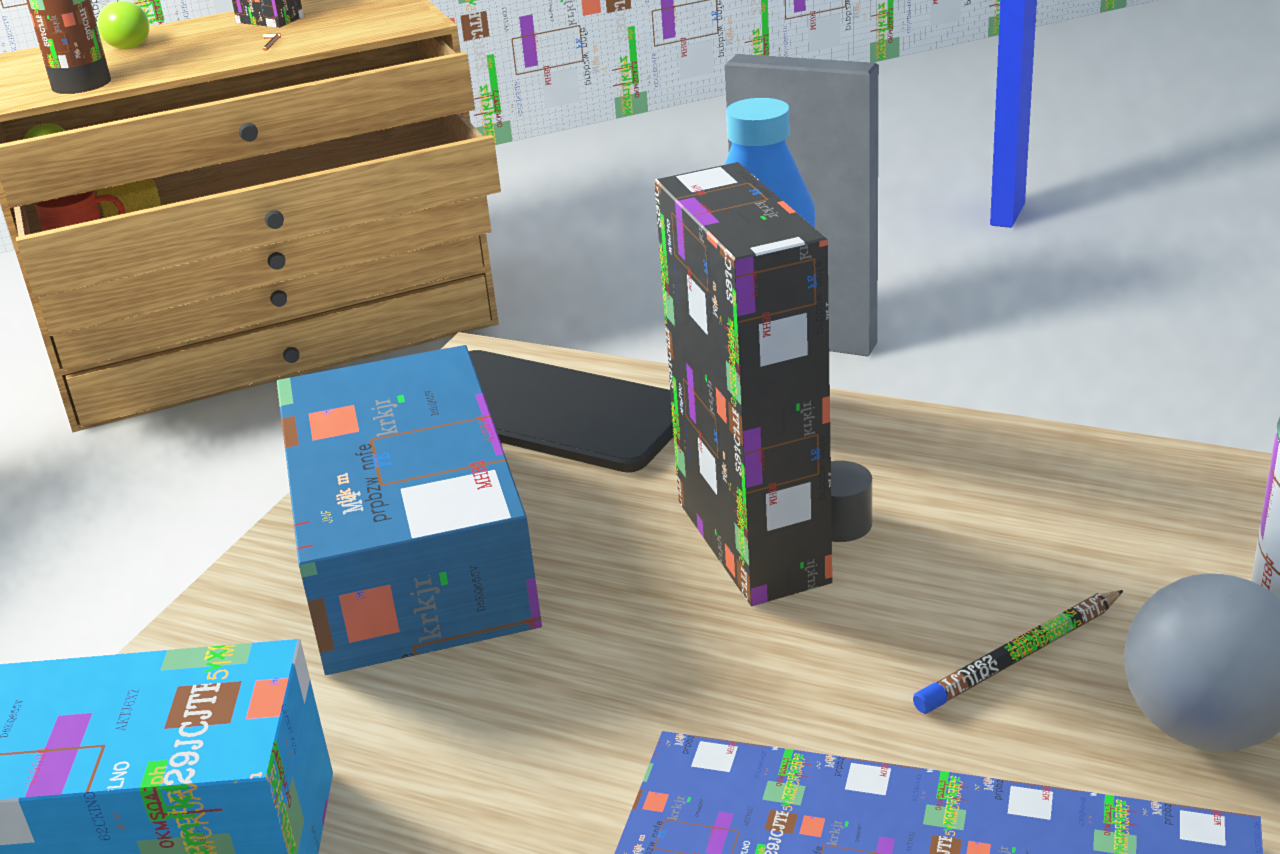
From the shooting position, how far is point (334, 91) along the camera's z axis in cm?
232.6

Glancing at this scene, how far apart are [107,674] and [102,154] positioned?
182.8cm

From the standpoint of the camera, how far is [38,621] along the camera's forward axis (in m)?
2.103

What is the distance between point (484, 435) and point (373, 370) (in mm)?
93

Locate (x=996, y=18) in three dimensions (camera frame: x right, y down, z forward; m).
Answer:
(0.880, -1.009, 3.833)

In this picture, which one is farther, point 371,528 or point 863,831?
point 371,528

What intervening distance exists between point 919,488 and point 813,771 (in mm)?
213

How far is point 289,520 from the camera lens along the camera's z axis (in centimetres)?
77.9

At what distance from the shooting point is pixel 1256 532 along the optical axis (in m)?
0.710

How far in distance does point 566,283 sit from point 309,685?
229.4cm

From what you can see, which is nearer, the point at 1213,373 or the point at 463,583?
the point at 463,583

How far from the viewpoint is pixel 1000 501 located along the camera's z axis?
74.6cm

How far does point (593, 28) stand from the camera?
344.1 cm

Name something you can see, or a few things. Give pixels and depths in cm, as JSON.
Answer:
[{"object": "pencil", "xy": [1012, 652], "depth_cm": 64.1}, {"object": "box", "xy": [749, 377], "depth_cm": 63.1}]

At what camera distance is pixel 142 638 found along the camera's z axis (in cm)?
70.6

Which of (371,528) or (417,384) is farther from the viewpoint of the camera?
(417,384)

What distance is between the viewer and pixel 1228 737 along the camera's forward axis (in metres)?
0.567

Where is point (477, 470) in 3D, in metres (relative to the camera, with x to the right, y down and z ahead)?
(-0.072, 0.019, 0.692)
